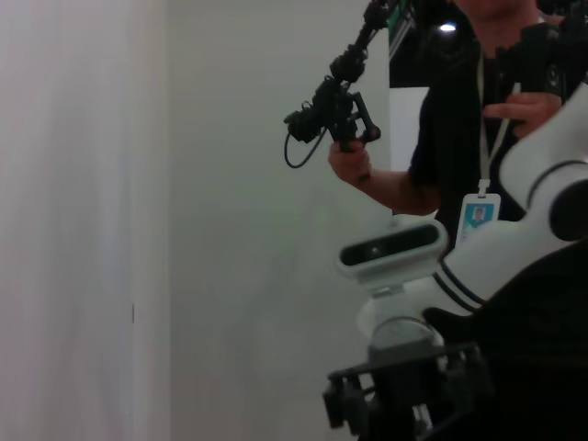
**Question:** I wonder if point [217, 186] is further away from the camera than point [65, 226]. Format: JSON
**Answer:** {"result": true}

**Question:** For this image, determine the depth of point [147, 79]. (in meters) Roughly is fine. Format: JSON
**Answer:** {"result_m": 1.3}

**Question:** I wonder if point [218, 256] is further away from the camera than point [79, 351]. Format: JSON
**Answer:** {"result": true}

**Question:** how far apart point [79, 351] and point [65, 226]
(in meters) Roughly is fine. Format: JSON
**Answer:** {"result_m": 0.2}

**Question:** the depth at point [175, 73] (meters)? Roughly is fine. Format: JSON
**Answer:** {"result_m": 1.6}

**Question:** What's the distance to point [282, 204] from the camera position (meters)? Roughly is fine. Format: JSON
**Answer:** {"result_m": 1.6}

